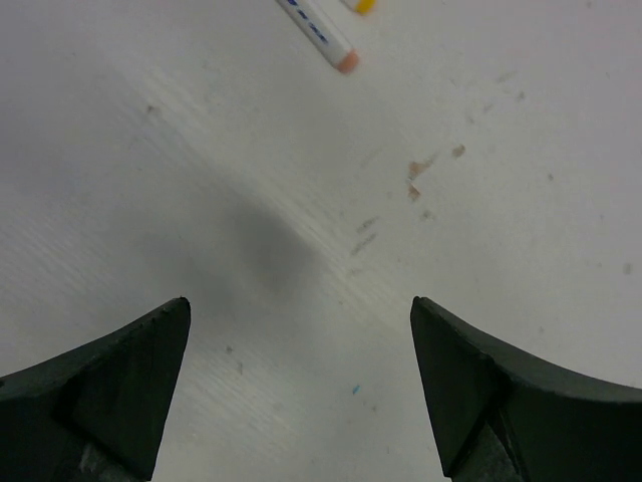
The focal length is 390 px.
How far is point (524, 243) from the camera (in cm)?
24.9
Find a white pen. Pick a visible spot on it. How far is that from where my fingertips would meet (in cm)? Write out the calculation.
Where the fingertips would meet: at (305, 308), depth ≈ 14.8 cm
White pen: at (328, 42), depth ≈ 19.9 cm
Forward = object depth - fingertip depth = 19.9 - 14.8 = 5.1 cm
Right of the fingertips ≈ 0.9 cm
Down from the fingertips ≈ -12.8 cm
Distance = sqrt(forward^2 + right^2 + down^2) = sqrt(5.1^2 + 0.9^2 + (-12.8)^2) = 13.8 cm
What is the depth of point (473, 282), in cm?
24.2
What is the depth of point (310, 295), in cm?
21.4
